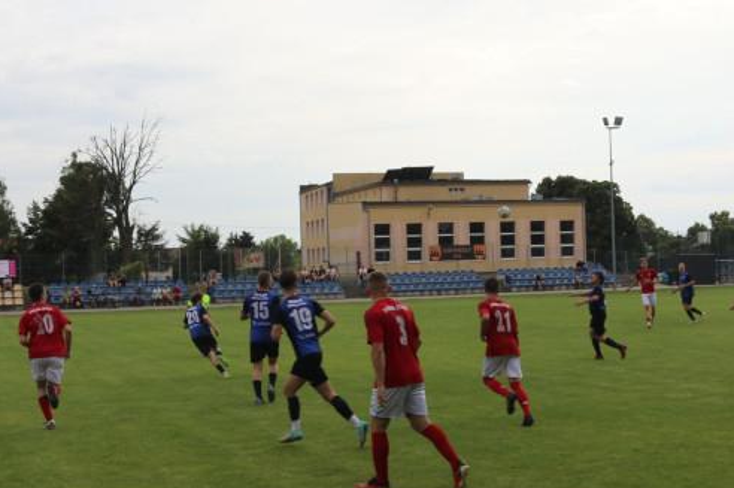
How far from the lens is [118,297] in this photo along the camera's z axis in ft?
207

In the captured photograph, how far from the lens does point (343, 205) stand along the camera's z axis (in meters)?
78.8

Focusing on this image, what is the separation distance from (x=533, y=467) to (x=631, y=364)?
10571mm

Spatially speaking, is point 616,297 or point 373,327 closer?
point 373,327

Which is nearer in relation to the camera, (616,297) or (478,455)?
(478,455)

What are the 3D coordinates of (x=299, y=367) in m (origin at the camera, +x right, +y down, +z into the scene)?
(-0.82, 1.51, 13.44)

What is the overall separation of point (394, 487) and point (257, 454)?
251 cm

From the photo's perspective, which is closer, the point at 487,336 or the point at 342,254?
the point at 487,336

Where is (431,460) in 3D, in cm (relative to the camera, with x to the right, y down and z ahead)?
(69, 230, 1162)

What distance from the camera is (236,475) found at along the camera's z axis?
1104 cm

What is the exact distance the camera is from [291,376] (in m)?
13.5

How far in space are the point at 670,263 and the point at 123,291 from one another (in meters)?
36.5

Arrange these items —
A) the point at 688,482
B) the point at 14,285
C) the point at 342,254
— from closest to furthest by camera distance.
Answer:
the point at 688,482 → the point at 14,285 → the point at 342,254

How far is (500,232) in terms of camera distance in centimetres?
7655

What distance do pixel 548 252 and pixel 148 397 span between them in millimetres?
61645

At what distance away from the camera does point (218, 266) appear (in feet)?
231

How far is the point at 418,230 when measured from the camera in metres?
74.7

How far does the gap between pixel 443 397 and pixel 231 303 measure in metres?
45.6

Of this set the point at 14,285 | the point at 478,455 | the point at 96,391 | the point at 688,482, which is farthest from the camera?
the point at 14,285

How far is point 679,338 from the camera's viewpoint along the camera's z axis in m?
27.1

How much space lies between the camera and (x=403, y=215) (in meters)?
74.2

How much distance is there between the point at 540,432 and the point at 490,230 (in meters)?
63.5

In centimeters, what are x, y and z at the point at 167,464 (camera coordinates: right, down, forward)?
(-210, 234, 1174)
